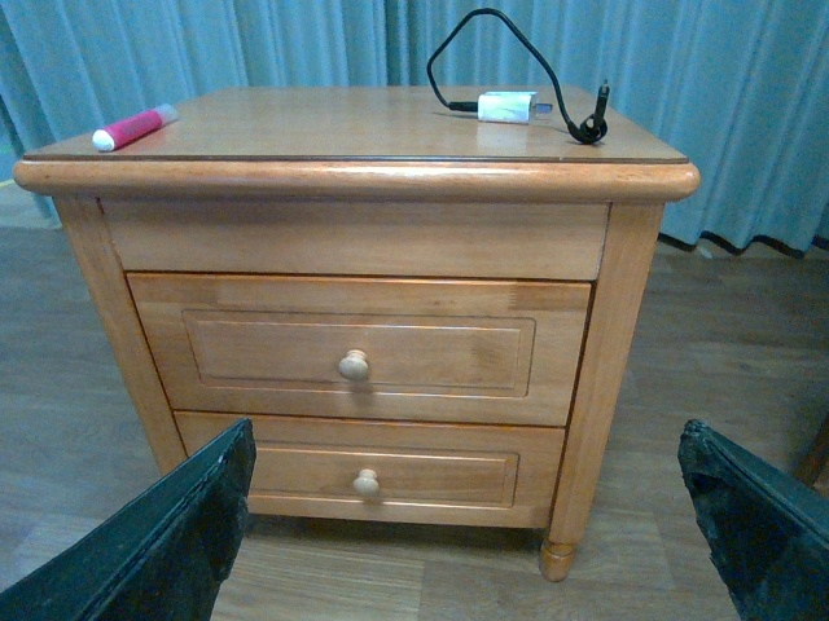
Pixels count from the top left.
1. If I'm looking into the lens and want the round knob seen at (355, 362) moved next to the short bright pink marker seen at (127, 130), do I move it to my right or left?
Right
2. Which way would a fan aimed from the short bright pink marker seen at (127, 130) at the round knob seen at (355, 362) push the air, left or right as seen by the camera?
Right
